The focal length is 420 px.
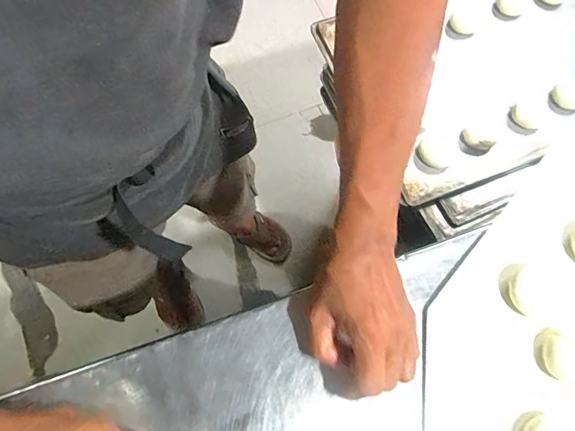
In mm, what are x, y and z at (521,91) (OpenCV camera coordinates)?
(355, -189, 616)

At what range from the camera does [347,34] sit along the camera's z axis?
288 mm

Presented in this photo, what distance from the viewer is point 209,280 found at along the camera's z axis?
1.175 meters

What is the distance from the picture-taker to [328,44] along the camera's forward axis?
0.640m

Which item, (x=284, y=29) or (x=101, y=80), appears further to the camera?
(x=284, y=29)

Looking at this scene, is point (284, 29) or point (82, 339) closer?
point (82, 339)

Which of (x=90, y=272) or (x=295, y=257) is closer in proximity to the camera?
(x=90, y=272)

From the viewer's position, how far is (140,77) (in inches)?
10.59

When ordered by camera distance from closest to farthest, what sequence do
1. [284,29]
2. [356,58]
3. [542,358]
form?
[356,58], [542,358], [284,29]

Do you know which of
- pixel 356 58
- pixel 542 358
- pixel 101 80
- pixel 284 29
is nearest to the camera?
pixel 101 80

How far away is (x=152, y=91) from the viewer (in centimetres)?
28.7

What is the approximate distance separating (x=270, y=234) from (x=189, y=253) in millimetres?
226

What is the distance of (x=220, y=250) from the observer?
3.875 ft

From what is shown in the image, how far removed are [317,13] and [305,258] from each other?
2.977 feet

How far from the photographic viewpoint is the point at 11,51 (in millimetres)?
200

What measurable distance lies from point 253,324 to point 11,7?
281 mm

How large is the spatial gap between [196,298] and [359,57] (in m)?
0.977

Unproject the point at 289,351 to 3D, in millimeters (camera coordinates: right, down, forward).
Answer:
(2, 120, 371)

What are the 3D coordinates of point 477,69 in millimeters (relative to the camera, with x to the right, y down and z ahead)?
(302, -233, 651)

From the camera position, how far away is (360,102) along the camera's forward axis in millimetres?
301

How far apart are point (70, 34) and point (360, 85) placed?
0.585ft

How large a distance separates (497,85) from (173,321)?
925 mm

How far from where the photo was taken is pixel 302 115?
135.8 cm
